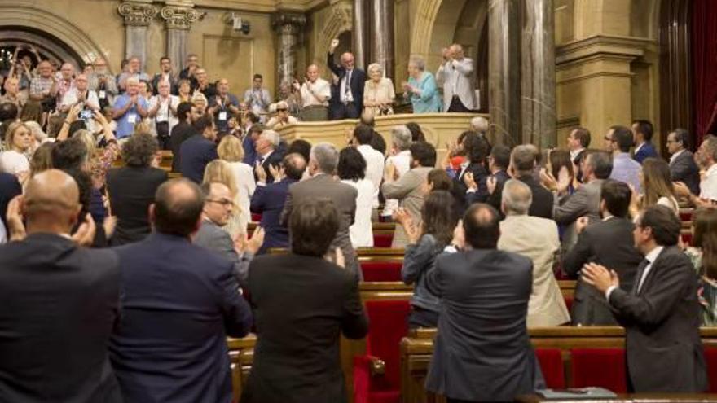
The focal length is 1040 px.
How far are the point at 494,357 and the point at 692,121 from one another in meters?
10.3

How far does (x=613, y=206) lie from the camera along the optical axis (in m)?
5.32

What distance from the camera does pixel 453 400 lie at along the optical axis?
420cm

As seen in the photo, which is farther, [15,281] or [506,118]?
[506,118]

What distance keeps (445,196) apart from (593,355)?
3.61ft

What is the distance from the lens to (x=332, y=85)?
48.5 feet

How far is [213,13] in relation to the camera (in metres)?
20.6

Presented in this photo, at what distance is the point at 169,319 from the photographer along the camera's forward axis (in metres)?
3.54

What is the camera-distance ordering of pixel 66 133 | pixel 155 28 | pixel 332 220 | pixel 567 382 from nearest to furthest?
pixel 332 220 < pixel 567 382 < pixel 66 133 < pixel 155 28

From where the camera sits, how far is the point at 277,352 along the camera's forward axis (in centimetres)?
377

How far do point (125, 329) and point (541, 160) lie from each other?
756cm

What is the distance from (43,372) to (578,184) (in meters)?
5.52

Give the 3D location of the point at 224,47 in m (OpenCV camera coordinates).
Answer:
(-2.65, -3.05, 20.66)

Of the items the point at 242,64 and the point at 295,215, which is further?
the point at 242,64

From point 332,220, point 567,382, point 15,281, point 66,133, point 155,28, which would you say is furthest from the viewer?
point 155,28

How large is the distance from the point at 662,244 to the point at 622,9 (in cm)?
975

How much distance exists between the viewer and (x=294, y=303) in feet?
12.4

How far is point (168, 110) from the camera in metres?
13.4

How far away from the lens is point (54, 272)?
3115 millimetres

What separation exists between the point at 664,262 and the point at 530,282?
0.61 m

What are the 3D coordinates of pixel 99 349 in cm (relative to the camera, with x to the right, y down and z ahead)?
(-79, 46, 321)

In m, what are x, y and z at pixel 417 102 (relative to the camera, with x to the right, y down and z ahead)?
(0.76, -1.28, 13.45)

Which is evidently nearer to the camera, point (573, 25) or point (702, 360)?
point (702, 360)
